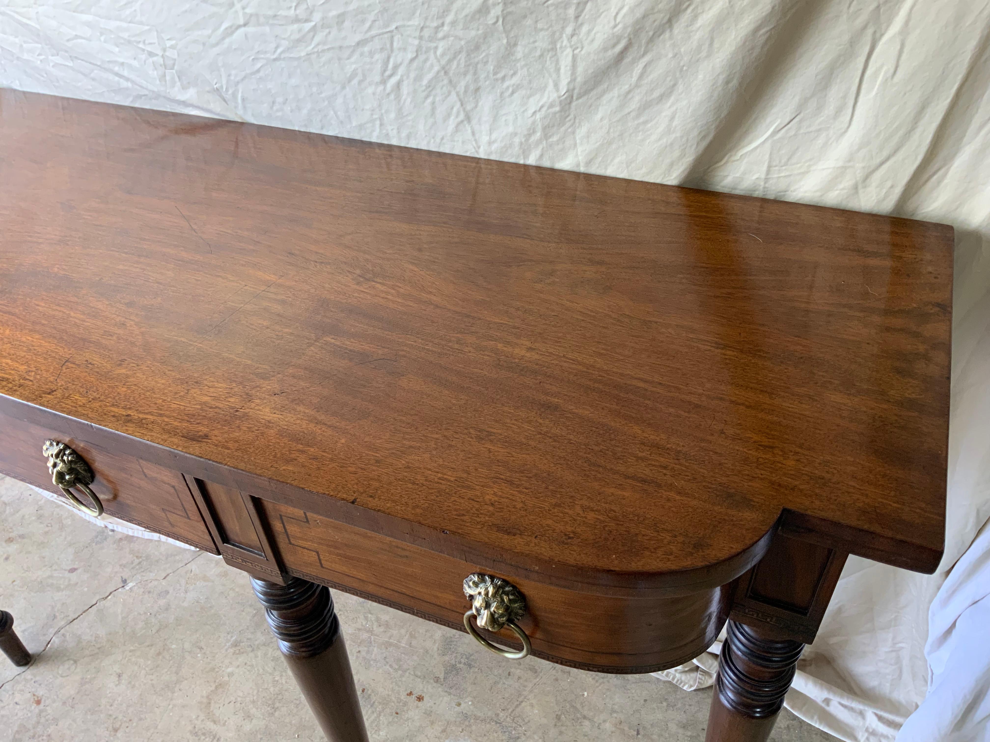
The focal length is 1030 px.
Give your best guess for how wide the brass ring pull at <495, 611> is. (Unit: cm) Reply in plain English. The brass ring pull at <495, 611>: about 5.4 cm.
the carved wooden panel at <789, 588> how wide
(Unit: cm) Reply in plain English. My estimate is 7.5 cm.
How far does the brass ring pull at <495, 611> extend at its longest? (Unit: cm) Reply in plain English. It measures roughly 8.0 cm.
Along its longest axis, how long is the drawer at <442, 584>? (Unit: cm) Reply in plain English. Roughly 45.9 cm at its longest.
